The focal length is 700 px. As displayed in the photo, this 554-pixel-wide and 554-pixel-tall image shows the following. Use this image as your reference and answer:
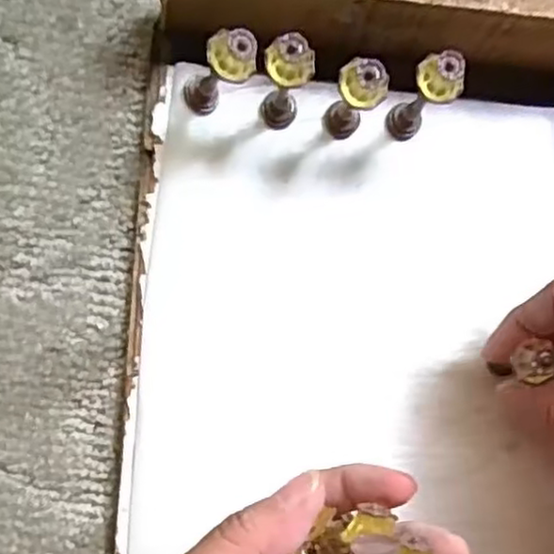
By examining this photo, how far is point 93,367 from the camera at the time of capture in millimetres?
300

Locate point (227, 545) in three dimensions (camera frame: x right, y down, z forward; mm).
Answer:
(-15, 82, 206)

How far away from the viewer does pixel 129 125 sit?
31.9 centimetres

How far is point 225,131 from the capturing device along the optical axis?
12.42 inches

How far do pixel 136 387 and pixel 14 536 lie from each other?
3.19 inches

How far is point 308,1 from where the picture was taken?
11.66 inches

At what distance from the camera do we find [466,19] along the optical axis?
11.92 inches

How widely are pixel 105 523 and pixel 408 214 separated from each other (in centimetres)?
18.9

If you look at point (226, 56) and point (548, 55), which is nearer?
point (226, 56)

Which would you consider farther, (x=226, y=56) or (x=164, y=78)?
(x=164, y=78)

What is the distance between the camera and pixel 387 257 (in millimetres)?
315

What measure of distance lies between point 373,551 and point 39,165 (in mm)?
214

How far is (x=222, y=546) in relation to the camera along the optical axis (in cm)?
20.6

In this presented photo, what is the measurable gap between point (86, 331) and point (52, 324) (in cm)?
1.4

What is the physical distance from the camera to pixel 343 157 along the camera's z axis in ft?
1.054

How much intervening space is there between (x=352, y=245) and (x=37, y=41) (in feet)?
0.530

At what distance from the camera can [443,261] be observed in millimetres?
317

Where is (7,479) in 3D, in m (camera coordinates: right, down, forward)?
(-0.113, 0.085, 0.286)

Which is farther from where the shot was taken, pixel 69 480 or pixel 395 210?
pixel 395 210

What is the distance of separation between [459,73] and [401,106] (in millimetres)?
45

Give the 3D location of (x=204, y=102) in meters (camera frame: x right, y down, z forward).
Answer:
(-0.031, -0.072, 0.312)
